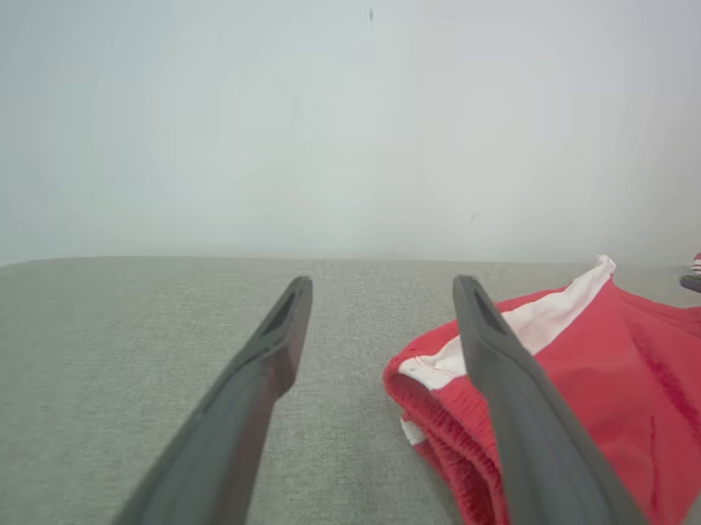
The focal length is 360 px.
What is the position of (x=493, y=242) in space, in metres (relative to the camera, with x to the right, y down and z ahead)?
(0.229, -0.032, 0.554)

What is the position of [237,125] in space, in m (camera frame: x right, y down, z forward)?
(-0.136, -0.166, 0.438)

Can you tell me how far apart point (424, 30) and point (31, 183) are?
0.513 metres

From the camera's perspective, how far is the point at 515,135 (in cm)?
47.0

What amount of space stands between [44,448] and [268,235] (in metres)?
0.356

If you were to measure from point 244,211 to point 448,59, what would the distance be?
32.6 centimetres

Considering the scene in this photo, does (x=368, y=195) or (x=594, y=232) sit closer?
(x=368, y=195)

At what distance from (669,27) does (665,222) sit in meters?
0.312

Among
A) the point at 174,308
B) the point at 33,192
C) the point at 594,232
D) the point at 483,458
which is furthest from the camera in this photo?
the point at 594,232

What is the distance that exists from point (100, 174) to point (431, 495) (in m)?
0.501

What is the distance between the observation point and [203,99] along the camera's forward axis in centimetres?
42.1

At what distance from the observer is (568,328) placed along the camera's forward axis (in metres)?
0.255

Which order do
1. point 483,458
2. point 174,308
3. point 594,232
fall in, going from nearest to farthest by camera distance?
point 483,458, point 174,308, point 594,232

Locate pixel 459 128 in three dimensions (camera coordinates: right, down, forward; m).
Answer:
(0.145, -0.177, 0.459)

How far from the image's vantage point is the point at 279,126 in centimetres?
44.2

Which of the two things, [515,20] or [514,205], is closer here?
[515,20]

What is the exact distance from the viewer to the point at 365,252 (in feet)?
1.776

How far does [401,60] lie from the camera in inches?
16.24

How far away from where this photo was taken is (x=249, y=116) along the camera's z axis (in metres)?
0.434

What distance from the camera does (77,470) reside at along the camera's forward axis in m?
0.178

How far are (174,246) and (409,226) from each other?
0.333 meters

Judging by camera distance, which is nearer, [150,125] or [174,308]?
[174,308]

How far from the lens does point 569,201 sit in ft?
1.730
